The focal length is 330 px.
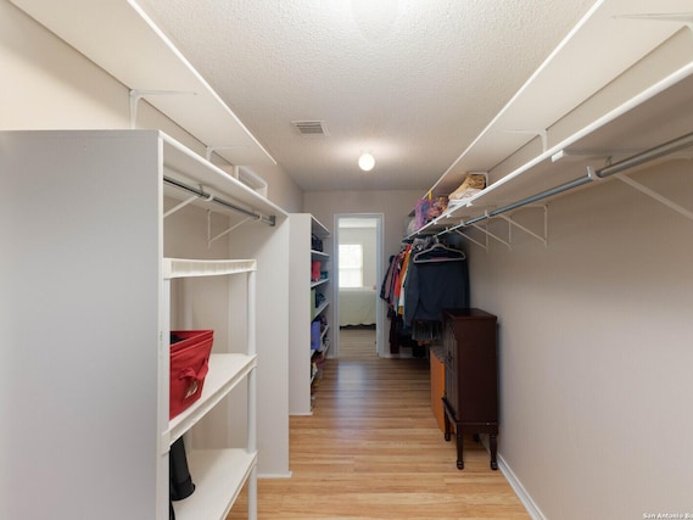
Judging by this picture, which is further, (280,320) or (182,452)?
(280,320)

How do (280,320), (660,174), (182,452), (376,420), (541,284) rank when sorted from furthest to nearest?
(376,420)
(280,320)
(541,284)
(182,452)
(660,174)

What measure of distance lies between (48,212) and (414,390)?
3389 millimetres

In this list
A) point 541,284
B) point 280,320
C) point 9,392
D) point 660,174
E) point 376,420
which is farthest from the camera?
point 376,420

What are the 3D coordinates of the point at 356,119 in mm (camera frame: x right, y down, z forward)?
(69, -929, 2193)

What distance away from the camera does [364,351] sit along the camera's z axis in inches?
197

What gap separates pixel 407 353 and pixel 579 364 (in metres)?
3.38

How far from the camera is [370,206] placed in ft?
15.2

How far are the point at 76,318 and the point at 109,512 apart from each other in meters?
0.46

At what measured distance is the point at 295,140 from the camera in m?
2.60

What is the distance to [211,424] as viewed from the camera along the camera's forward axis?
1.93 metres

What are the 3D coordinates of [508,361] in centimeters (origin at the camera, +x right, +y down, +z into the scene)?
(104, 65, 206)

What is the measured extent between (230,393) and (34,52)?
5.88 feet

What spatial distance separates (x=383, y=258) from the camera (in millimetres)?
4619

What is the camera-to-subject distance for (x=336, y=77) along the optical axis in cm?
168

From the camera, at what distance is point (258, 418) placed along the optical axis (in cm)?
213

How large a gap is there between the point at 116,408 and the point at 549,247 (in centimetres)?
178

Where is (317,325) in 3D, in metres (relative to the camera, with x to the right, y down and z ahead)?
(-0.30, 0.70, 3.53)

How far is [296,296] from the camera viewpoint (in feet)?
9.56

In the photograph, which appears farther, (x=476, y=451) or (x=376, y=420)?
(x=376, y=420)

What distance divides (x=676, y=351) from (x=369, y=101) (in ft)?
5.80

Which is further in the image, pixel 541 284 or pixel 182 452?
pixel 541 284

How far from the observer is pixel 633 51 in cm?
100
